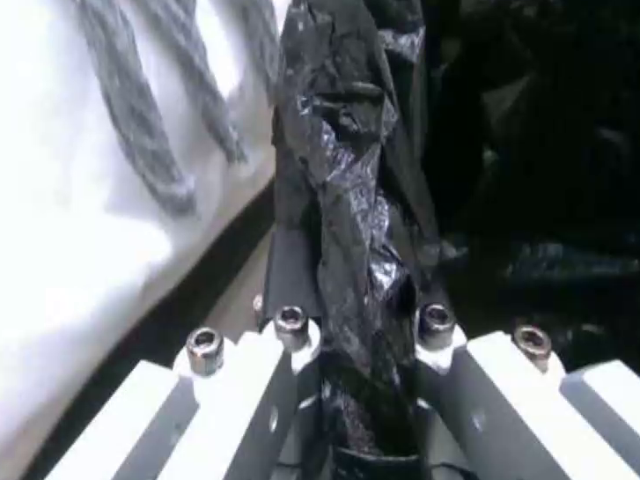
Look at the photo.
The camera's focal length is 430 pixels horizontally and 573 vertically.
the crinkly black bag @ (353, 157) distance from viewpoint ... 11.9 cm
nearer to lens (the point at (121, 168) / the point at (533, 384)) ... The point at (533, 384)
lens-to-point at (604, 62) distance ... 16.7 cm
3D dist the point at (238, 424) to the crinkly black bag @ (353, 157) ... 6.3 cm
the point at (170, 27) camera range ... 18.5 cm
the point at (542, 115) camera range ... 17.5 cm
